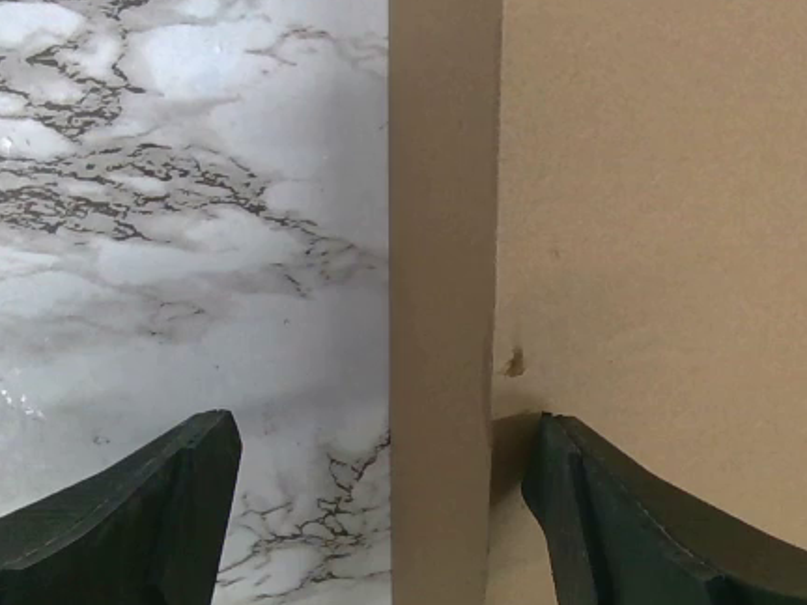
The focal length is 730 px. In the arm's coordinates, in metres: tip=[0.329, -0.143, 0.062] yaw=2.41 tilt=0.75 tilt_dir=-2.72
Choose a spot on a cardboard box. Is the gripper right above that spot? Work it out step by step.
Cardboard box: pixel (699, 142)
Going straight down, the gripper lands at: (326, 376)
Gap right in the picture ≈ 0.064 m
Gap up in the picture ≈ 0.057 m
Picture right, in the arm's axes = (cos(yaw), sin(yaw)) = (cos(2.41), sin(2.41)) = (-0.744, 0.668)
Picture up, in the arm's axes = (-sin(yaw), cos(yaw)) = (-0.668, -0.744)
Move = gap right × picture right + gap up × picture up = 0.064 × (-0.744, 0.668) + 0.057 × (-0.668, -0.744) = (-0.086, 0.000) m
Goal = tip + move = (0.329, -0.143) + (-0.086, 0.000) = (0.243, -0.143) m
Distance to move = √((-0.086)² + 0.000²) = 0.086 m
Lined up (within 0.02 m)? 0.086 ≥ 0.02, so no
